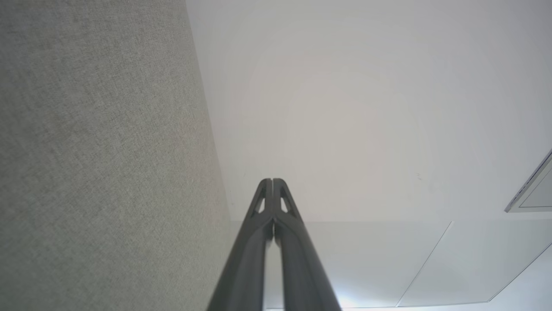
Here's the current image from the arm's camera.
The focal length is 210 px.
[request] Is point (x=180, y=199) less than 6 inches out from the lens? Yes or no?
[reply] No
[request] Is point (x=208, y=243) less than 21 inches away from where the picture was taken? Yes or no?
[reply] Yes
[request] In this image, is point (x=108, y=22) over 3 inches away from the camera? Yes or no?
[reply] Yes
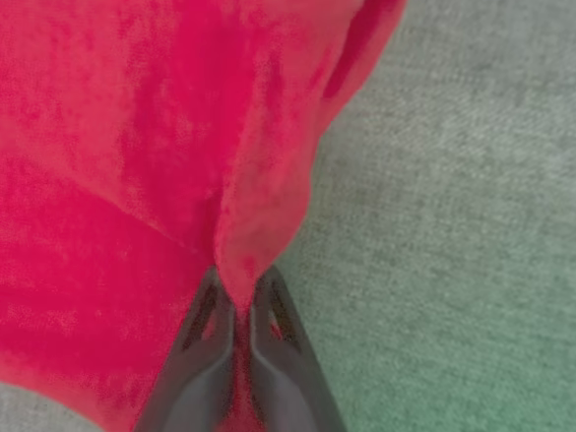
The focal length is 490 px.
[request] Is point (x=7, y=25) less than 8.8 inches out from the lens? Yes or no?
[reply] Yes
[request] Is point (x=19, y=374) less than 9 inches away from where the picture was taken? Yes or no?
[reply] Yes
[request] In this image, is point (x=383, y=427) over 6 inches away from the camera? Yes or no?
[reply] No
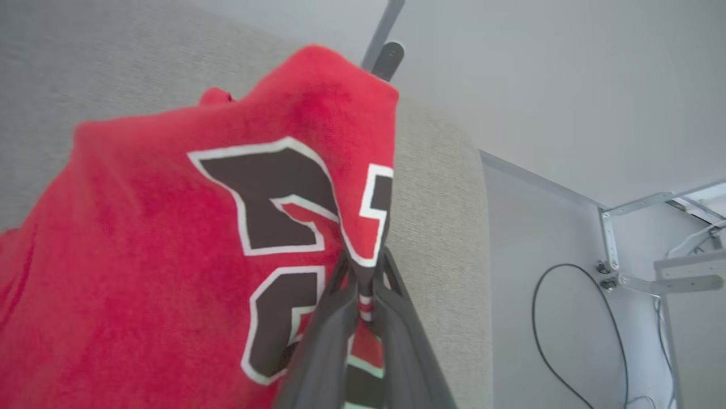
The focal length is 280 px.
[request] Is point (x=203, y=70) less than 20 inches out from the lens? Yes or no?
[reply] Yes
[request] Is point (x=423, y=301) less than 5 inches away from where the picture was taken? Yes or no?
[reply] No
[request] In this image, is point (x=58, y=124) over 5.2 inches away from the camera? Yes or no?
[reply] Yes
